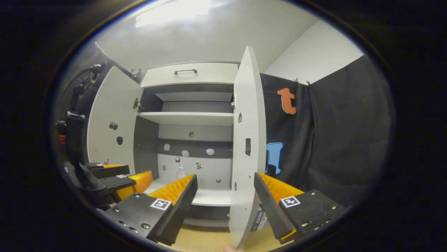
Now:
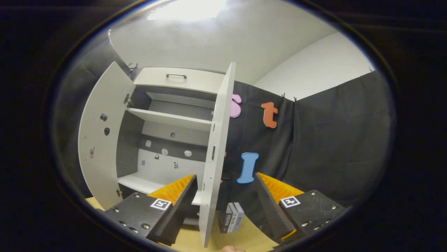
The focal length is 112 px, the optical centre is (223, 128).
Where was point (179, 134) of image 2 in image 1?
[198, 133]
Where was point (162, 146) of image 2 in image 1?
[182, 148]
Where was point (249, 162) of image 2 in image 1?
[274, 153]
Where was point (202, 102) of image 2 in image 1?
[218, 96]
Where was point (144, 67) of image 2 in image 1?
[149, 69]
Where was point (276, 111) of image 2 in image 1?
[292, 97]
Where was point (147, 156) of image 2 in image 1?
[167, 160]
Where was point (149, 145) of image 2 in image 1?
[168, 149]
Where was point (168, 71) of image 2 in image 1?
[176, 68]
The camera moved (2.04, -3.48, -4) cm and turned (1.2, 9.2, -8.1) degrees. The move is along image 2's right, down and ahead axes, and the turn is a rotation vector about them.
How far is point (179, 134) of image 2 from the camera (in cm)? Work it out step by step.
Match in image 1: (198, 133)
Lens distortion: small
Without the rotation = (198, 133) rotated by (-1.2, -9.2, 8.1) degrees = (178, 131)
Shift in y = 131 - 134 = -3 px, too small to triangulate
Depth by eye ≈ 79.1 cm
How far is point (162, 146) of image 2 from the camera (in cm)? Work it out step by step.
Match in image 1: (182, 148)
Lens distortion: too large to triangulate
Depth by eye ≈ 74.8 cm
